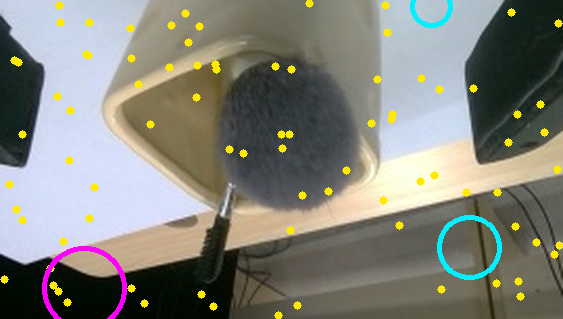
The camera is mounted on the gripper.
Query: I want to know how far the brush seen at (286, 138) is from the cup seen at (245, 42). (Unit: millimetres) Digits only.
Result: 44
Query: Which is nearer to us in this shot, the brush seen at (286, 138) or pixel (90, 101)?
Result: brush seen at (286, 138)
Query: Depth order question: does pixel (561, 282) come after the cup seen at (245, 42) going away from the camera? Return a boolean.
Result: true
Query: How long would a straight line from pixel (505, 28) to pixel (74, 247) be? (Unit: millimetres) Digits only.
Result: 540
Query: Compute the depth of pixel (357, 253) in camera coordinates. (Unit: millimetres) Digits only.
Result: 1781
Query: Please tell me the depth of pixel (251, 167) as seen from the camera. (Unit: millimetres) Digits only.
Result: 97
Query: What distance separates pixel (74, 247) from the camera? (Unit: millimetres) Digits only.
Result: 524
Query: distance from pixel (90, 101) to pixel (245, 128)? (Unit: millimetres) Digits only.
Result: 259
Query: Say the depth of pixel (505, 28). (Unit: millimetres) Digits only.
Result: 77
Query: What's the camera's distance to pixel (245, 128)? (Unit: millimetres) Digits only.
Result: 95
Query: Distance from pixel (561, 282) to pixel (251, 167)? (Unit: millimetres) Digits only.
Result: 1314
